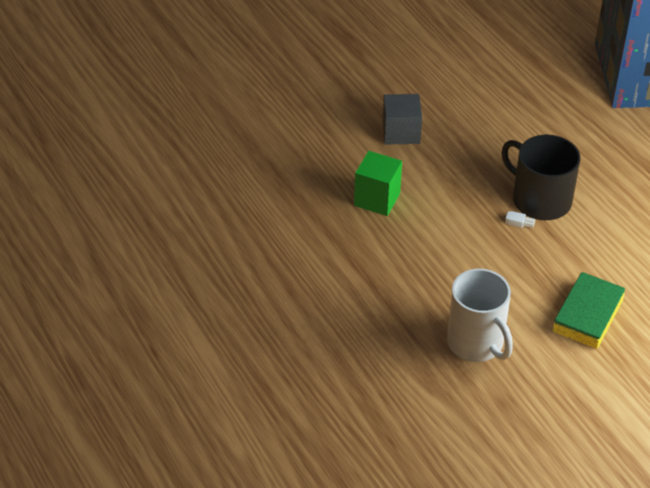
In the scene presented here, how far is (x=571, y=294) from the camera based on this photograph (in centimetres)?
206.1

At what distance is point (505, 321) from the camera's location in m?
1.988

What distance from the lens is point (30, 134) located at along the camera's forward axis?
7.565 feet

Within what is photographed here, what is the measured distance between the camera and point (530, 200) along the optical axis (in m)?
2.171

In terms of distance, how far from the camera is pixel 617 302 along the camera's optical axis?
2.052 metres

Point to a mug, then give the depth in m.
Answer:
[476,326], 1.960 m

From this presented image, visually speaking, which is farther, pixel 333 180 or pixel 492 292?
pixel 333 180

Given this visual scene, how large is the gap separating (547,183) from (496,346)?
0.905ft

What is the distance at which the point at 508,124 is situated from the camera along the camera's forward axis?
233.0cm

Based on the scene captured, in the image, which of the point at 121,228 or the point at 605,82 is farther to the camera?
the point at 605,82

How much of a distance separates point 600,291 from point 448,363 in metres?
0.239

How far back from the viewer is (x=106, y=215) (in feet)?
7.189

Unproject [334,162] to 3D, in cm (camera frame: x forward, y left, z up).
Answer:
(227.0, -1.4, 12.3)

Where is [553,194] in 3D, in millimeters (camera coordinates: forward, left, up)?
(2153, -326, 70)

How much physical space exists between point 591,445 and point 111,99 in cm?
93.6

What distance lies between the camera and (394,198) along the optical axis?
2202 millimetres

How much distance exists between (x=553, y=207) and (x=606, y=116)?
24.9cm

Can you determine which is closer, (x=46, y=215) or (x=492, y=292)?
(x=492, y=292)

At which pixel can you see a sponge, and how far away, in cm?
(589, 310), 204.1 cm
